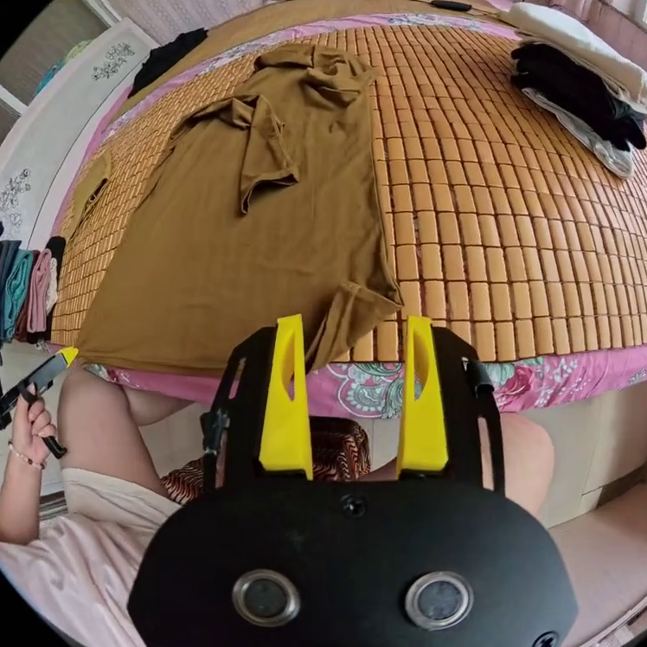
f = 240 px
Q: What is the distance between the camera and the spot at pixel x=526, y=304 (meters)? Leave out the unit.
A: 0.185
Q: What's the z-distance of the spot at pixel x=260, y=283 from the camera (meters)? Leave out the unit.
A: 0.256
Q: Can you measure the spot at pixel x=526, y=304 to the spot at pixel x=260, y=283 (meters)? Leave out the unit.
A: 0.278
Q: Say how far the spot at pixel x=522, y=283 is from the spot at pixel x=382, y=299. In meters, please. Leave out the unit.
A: 0.147
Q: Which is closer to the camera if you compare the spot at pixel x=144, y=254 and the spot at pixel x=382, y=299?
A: spot at pixel x=382, y=299
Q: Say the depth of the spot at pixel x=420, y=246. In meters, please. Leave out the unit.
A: 0.221
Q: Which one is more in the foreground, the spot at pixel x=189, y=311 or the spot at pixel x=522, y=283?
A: spot at pixel x=522, y=283
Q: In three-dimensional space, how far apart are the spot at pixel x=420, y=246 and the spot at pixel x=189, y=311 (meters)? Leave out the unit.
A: 0.277
